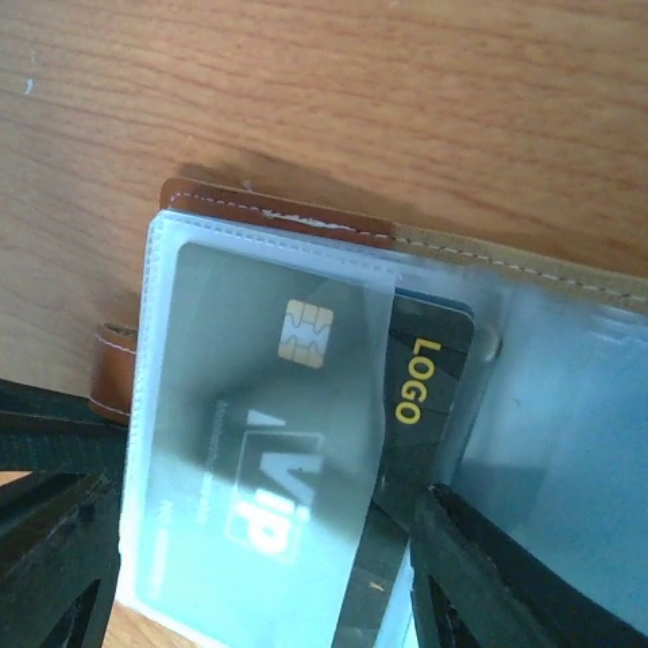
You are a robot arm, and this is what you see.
### If the dark card at <432, 392> is dragged toward the frosted plastic sleeves at <157, 447>, which side of the dark card at <432, 392> trails, right or left?
Options: left | right
right

### If the picture were rotated 90 degrees to the left, would the dark card at <432, 392> sit below or above the frosted plastic sleeves at <157, 447>?
Options: below | above
above

